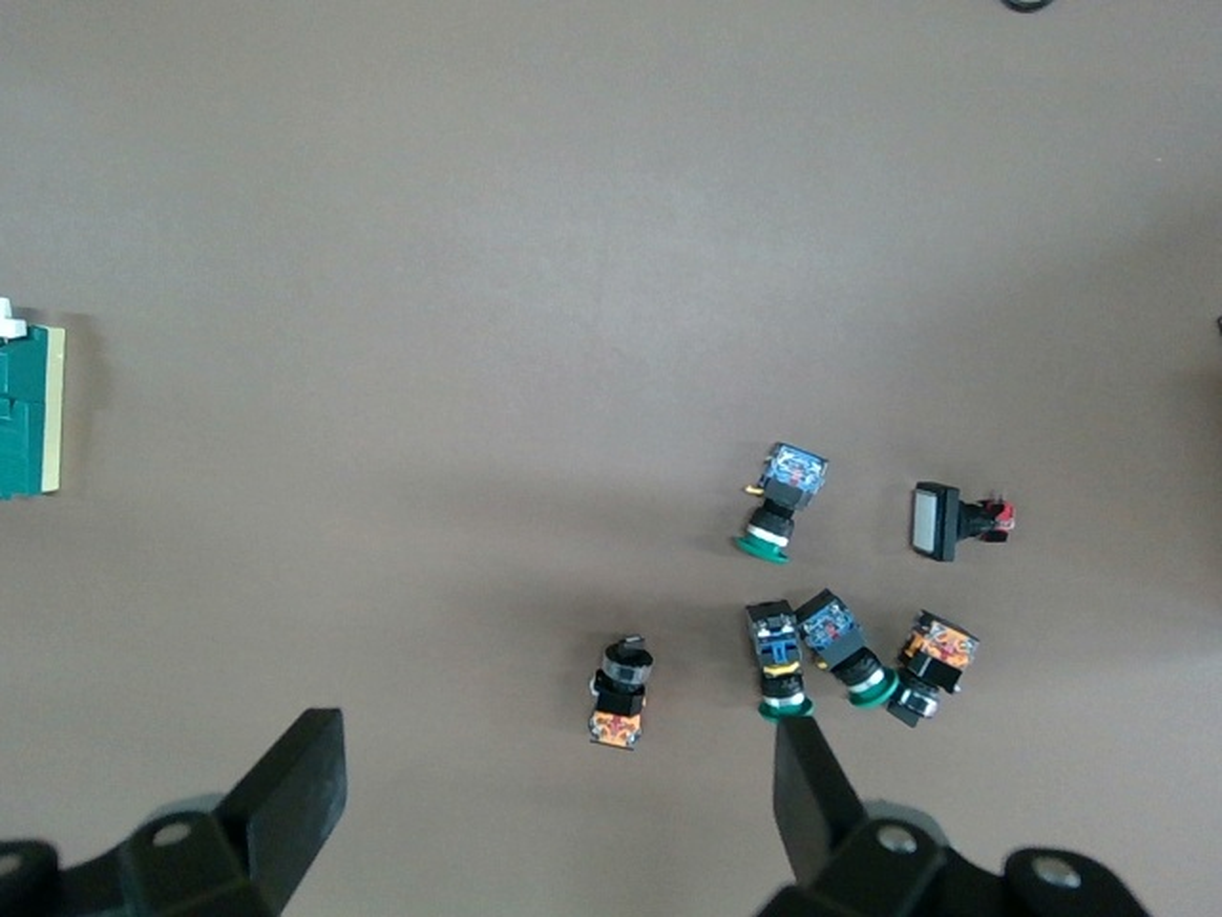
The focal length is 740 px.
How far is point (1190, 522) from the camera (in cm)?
51.1
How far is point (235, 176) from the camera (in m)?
0.51
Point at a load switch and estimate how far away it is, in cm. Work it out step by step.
Location: (29, 409)
Edges: (33, 325), (33, 495)
Apparent size = 495 - 325 = 170 px
Physical size ≈ 12.0 cm
Depth = focal length · physical size / apparent size = 740 · 12.0 / 170 = 52.2 cm
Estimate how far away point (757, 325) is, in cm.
50.8
